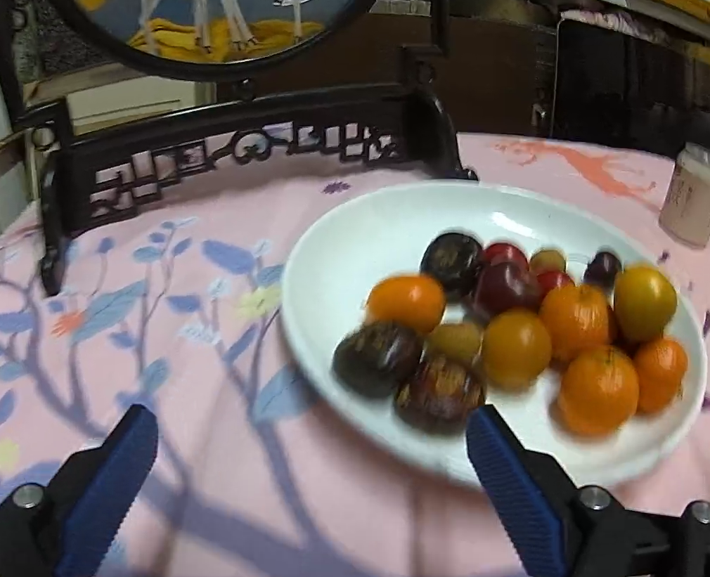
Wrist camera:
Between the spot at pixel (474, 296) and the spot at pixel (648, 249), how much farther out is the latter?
about 3.8 in
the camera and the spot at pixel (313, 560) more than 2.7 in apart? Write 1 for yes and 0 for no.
1
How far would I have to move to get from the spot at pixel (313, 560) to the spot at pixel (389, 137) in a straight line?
about 14.9 in
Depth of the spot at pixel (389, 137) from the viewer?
about 16.4 in
